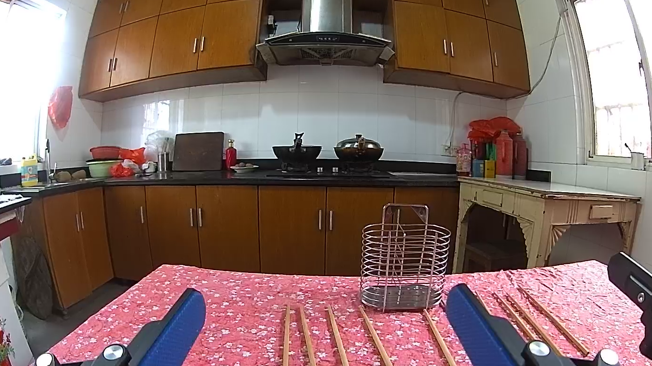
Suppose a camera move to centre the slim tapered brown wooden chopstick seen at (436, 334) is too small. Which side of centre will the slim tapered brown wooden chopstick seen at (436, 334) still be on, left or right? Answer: Right
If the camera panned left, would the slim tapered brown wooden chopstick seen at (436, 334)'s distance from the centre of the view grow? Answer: Yes
